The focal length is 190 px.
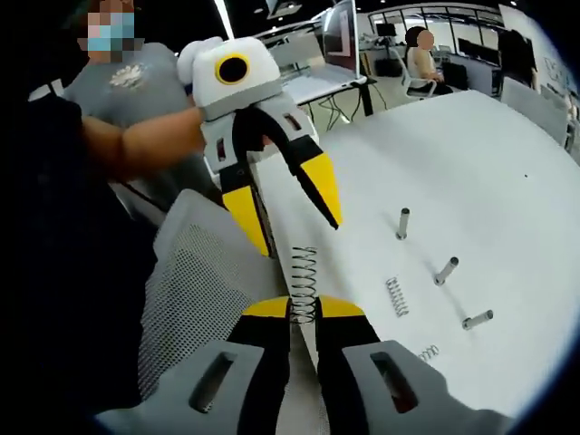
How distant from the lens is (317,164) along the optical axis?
12.9cm

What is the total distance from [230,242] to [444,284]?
1.014 ft

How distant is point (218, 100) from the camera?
0.422 ft

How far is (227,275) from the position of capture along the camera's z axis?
23.0cm

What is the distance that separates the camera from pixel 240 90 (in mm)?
130

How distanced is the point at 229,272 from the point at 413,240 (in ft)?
0.87

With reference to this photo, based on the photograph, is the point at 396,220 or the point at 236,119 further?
the point at 396,220

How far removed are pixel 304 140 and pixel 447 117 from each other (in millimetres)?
627

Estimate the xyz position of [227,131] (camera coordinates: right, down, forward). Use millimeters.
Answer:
(-59, -69, 143)

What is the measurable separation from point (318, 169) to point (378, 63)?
5.10 metres

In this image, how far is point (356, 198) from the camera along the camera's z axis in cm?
33.9

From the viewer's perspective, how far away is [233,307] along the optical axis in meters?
0.20

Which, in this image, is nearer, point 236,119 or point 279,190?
point 236,119

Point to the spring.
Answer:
(304, 276)

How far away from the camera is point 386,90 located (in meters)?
2.73

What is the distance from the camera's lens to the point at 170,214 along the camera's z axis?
197mm

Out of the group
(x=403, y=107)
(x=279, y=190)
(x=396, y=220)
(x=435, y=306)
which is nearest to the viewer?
(x=435, y=306)

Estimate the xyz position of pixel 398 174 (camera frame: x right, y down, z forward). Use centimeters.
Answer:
(20.2, -7.9, 34.2)
